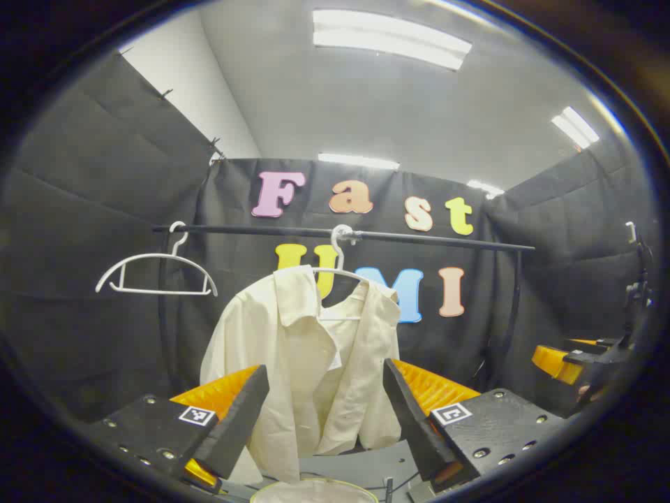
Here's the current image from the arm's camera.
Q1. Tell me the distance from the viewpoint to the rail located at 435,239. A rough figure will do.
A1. Somewhere near 43 cm.

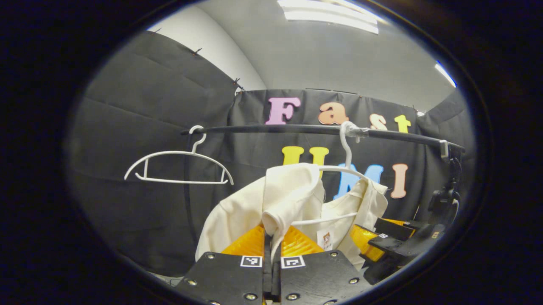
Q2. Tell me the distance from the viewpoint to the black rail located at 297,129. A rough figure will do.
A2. Somewhere near 27 cm.

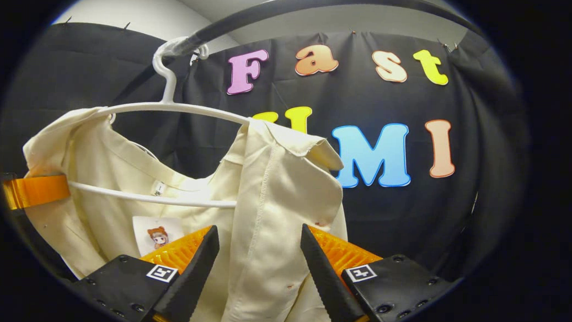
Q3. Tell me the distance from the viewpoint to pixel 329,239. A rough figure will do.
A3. Somewhere near 12 cm.

